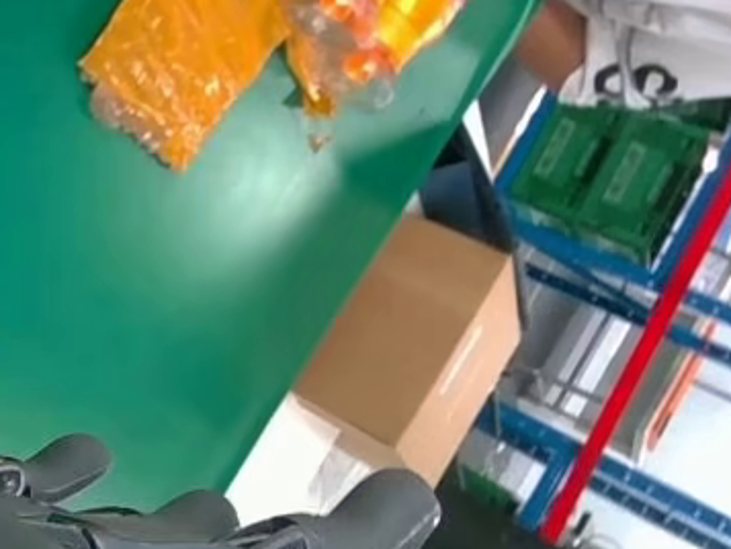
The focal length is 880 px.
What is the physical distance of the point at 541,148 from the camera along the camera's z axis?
2708mm

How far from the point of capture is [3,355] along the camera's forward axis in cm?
46.8

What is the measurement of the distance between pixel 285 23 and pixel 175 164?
0.11 metres

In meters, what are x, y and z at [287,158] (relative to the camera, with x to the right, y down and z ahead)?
(-0.059, -0.084, 0.642)

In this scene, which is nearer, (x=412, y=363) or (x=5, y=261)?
(x=5, y=261)

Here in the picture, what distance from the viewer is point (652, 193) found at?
100.66 inches

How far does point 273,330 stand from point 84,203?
27.9cm

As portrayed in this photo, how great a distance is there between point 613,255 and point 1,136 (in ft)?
7.80

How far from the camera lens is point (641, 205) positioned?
2.56 metres

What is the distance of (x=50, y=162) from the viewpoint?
1.455 ft

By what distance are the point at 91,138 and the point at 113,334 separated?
14.2 centimetres

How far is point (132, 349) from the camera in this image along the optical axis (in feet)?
1.87

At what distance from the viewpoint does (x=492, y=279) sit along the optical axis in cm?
82.6

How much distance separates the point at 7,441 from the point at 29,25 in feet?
0.81

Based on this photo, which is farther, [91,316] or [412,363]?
[412,363]

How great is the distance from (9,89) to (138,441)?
306 millimetres

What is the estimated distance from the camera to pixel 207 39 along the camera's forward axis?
1.638 ft

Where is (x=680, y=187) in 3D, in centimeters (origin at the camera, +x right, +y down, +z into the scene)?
(84.0, -23.5, 258.0)

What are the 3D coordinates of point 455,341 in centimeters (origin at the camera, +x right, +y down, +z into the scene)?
(7.6, 6.0, 81.2)

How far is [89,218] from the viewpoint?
0.49 m
